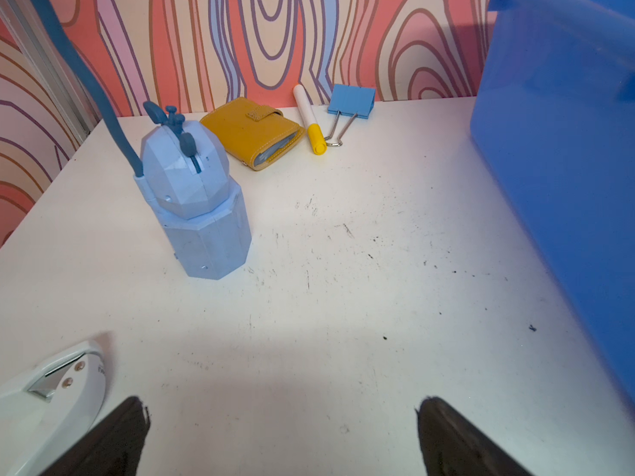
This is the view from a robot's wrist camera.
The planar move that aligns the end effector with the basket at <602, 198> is 16.3 cm to the right and 4.5 cm up.
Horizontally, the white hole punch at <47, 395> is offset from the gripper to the left.
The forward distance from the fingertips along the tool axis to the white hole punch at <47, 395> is 5.2 cm.
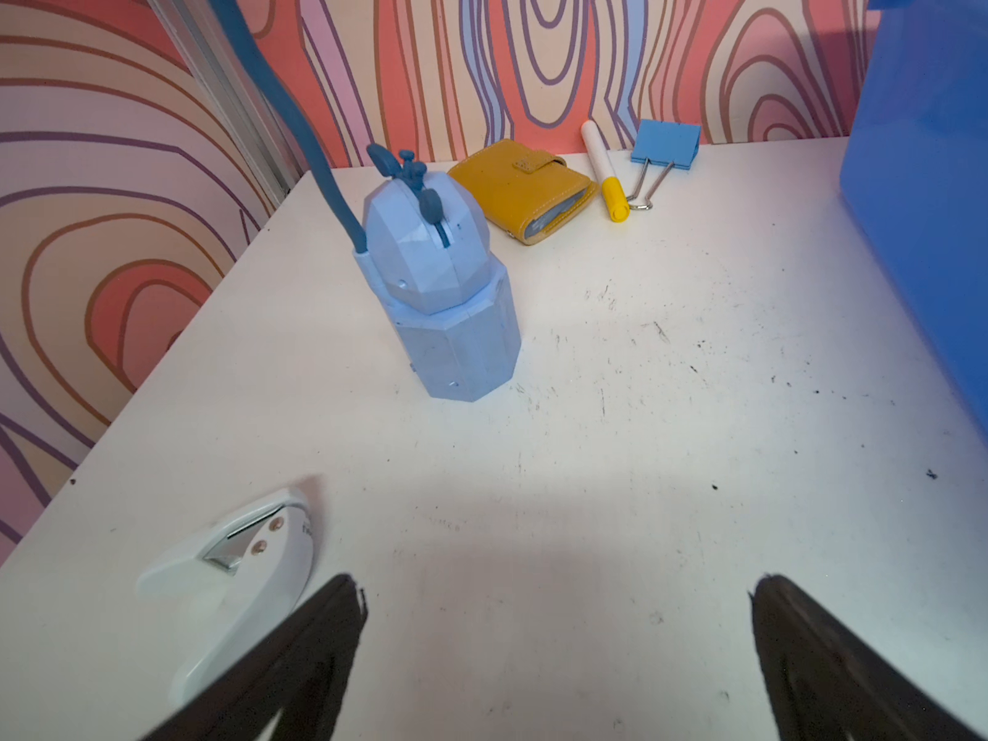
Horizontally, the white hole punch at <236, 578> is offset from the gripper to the left.
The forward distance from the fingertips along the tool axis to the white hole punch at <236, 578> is 4.1 cm.
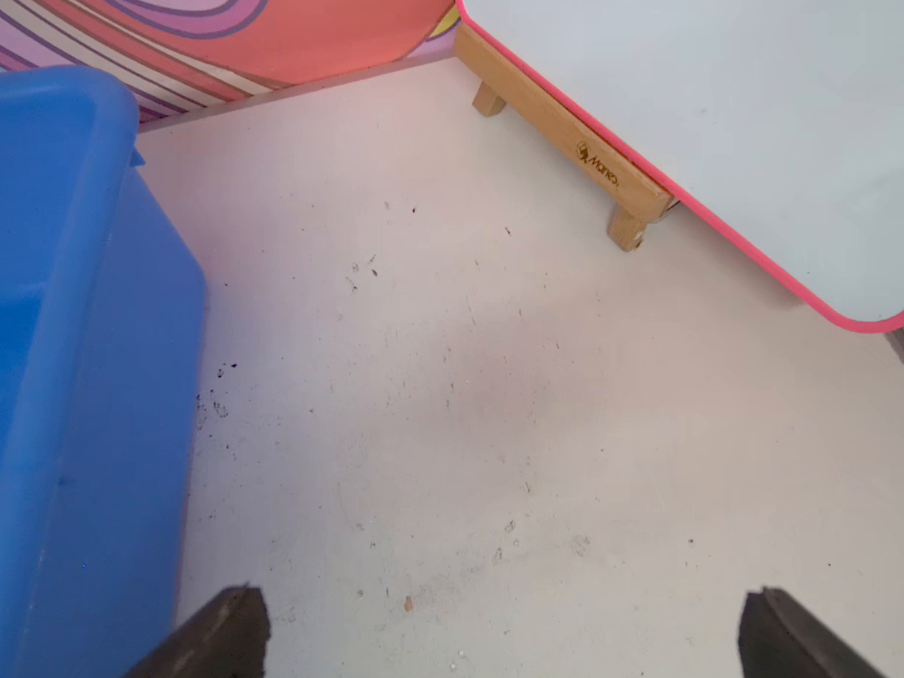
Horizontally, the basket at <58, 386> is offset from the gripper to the left.
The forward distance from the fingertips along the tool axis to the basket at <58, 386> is 8.7 cm.
